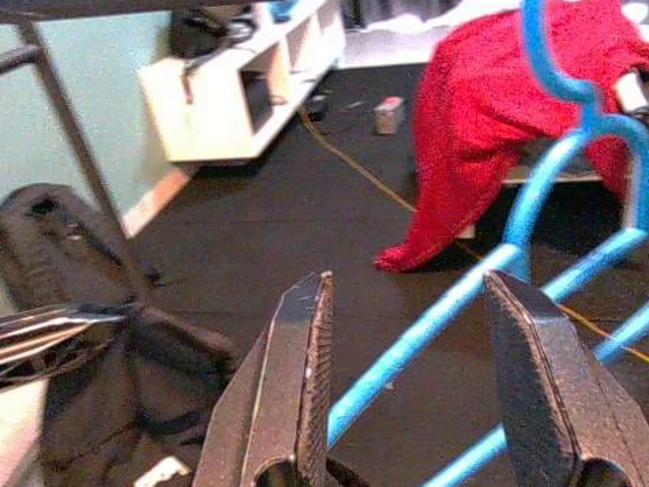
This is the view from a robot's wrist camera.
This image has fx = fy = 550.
Is point 641,468 less than 3 cm out from the lens? True or false?
False.
What depth does the camera see point 522,10 at? Round it. Tell me briefly.
Roughly 14 cm from the viewpoint.
I'd like the distance from the camera to point 254,414. Round it. Tell me briefly.
Depth: 8 cm.
Find the depth of point 547,321. Round it. Answer in a sentence.
That's 9 cm.
